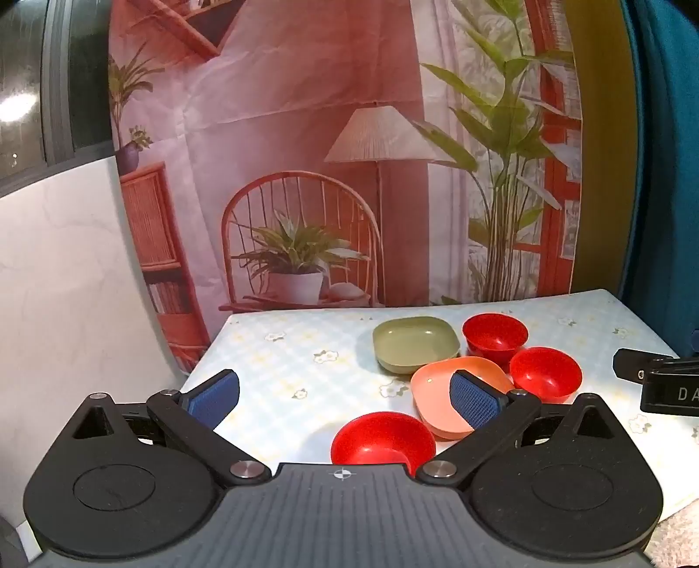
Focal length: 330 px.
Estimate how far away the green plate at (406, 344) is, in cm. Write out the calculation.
Physical size ≈ 14.0 cm
Edges: (374, 351), (457, 337)
Apparent size = √((457 − 374)² + (351 − 337)²) = 84 px
Distance from the camera = focal length × physical size / apparent size = 330 × 14.0 / 84 = 55.0 cm
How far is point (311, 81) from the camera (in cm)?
55.1
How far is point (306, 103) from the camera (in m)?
0.576
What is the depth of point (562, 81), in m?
0.453
